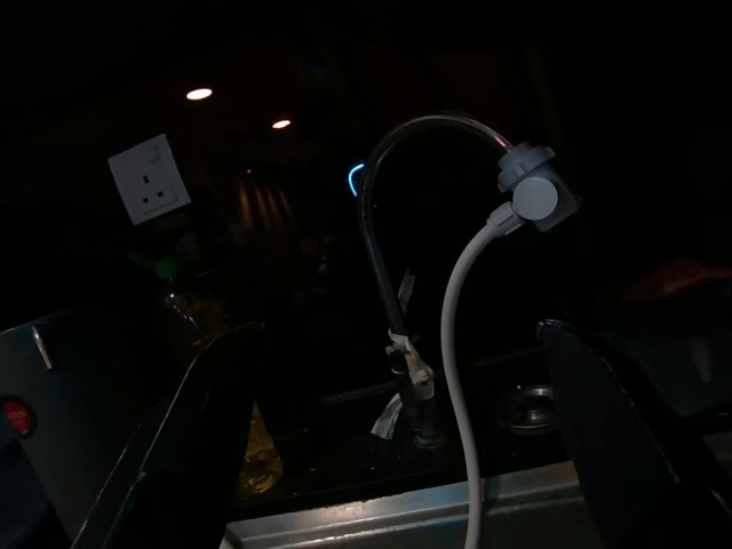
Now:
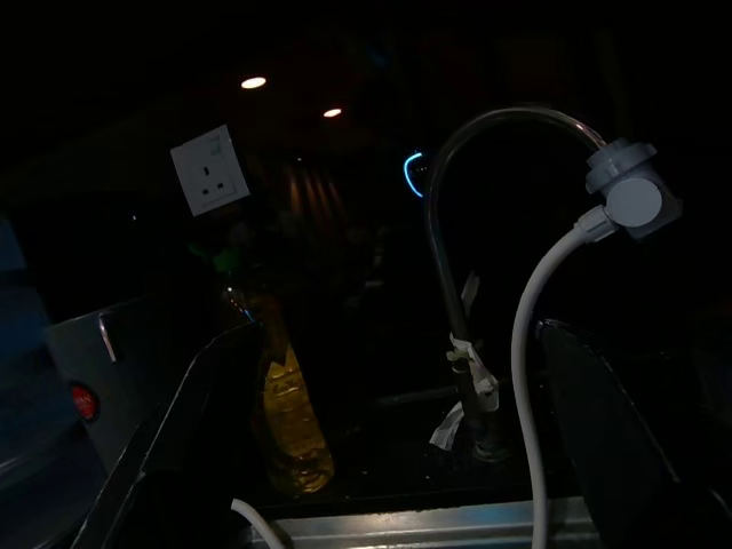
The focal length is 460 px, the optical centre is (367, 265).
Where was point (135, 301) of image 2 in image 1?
[74, 311]
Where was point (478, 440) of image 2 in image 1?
[417, 428]
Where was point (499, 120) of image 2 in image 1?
[421, 128]
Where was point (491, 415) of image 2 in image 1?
[427, 403]
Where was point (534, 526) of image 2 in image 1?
[470, 505]
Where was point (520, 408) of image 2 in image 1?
[453, 394]
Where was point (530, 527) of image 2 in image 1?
[466, 506]
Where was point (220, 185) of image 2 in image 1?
[160, 194]
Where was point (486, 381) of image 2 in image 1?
[422, 372]
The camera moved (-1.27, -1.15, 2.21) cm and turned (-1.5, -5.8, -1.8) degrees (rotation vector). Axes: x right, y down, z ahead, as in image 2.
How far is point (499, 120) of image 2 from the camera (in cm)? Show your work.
In image 1: (421, 128)
Lens distortion: small
With the camera's turn undone = (421, 128) rotated by (1.5, 5.8, 1.8) degrees = (474, 115)
Shift in x = 474 - 499 = -25 px
Pixels from centre = 474 - 367 = 107 px
Depth = (focal length * move right - pixels from centre * move ahead) / shift = (460 * (-1.27) - 107 * 2.21) / (-25) = (-584.2 - 236.47) / (-25) = -820.67 / (-25) = 32.8 cm
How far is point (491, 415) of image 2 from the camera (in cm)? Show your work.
In image 1: (427, 403)
Lens distortion: small
With the camera's turn undone = (427, 403) rotated by (1.5, 5.8, 1.8) degrees = (470, 395)
Shift in x = 470 - 491 = -21 px
Pixels from centre = 470 - 367 = 103 px
Depth = (focal length * move right - pixels from centre * move ahead) / shift = (460 * (-1.27) - 103 * 2.21) / (-21) = (-584.2 - 227.63) / (-21) = -811.83 / (-21) = 38.7 cm
